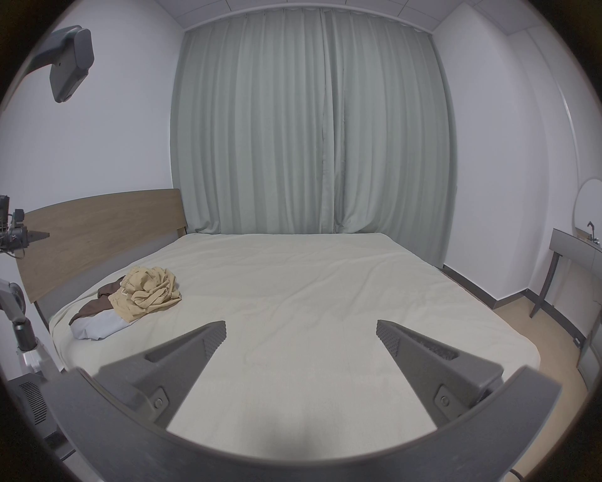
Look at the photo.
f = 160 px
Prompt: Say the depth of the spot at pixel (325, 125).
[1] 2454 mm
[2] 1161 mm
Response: [2] 1161 mm

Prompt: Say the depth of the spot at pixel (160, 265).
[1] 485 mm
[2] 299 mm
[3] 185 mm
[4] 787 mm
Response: [4] 787 mm

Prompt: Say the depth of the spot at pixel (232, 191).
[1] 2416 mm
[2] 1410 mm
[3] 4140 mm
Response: [2] 1410 mm

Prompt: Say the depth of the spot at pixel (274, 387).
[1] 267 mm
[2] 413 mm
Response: [1] 267 mm

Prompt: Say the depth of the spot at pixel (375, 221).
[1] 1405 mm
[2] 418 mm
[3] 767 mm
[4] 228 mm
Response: [1] 1405 mm

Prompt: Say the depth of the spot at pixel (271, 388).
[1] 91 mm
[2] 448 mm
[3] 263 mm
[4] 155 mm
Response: [3] 263 mm

